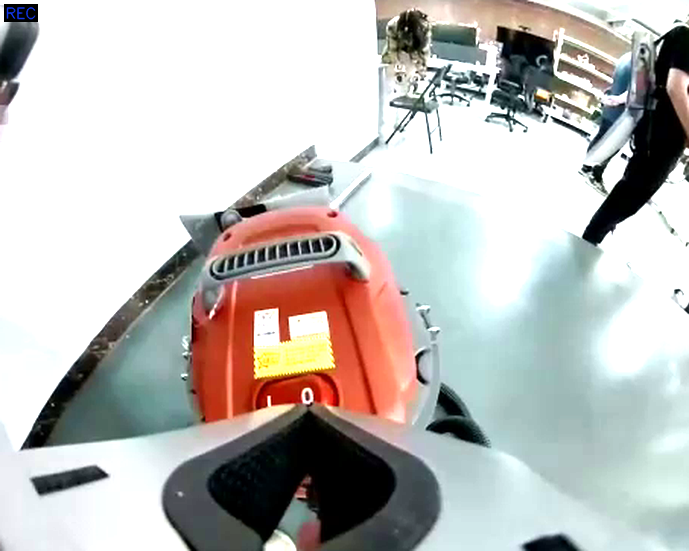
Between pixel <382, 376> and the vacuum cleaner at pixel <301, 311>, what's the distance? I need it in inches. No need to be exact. 3 inches
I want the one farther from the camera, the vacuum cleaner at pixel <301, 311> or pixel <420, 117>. pixel <420, 117>
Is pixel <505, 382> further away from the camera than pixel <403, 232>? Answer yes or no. no
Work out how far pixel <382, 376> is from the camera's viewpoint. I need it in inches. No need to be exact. 6 inches
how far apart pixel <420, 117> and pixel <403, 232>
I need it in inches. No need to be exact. 114 inches
